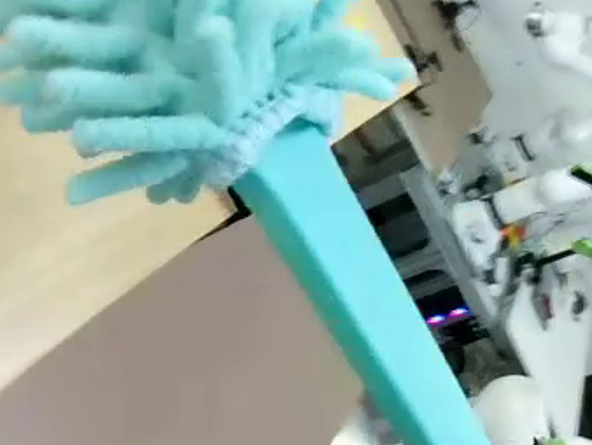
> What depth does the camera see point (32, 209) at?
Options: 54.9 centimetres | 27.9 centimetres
27.9 centimetres
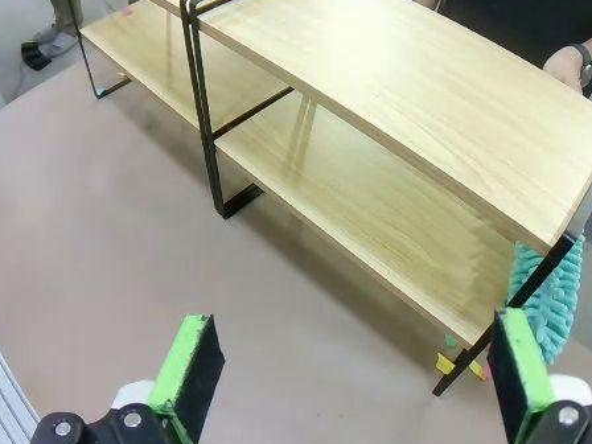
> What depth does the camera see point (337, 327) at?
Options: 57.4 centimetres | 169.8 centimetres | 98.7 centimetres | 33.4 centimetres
57.4 centimetres
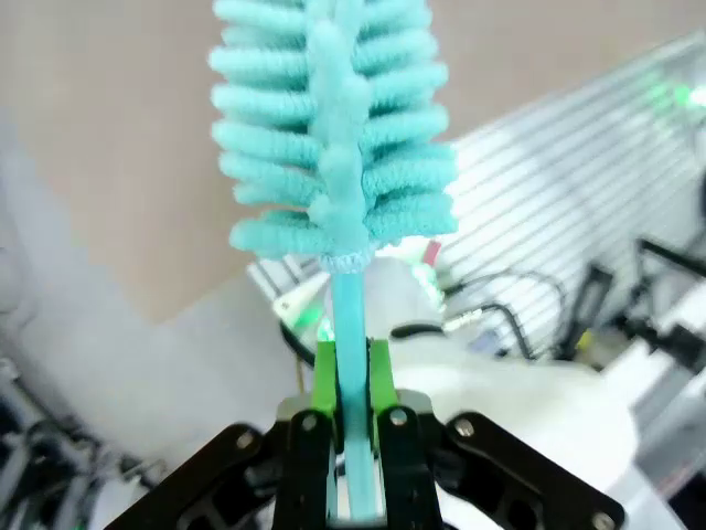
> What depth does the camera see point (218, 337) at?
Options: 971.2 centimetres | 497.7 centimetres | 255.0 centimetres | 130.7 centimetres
130.7 centimetres
